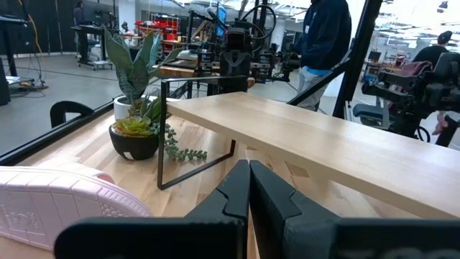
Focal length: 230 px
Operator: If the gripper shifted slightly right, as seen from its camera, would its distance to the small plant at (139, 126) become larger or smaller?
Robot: Larger.
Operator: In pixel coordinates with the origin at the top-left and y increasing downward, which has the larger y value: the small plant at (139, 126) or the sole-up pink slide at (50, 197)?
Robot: The sole-up pink slide.
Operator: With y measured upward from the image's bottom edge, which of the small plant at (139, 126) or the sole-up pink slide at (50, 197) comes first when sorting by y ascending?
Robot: The sole-up pink slide.
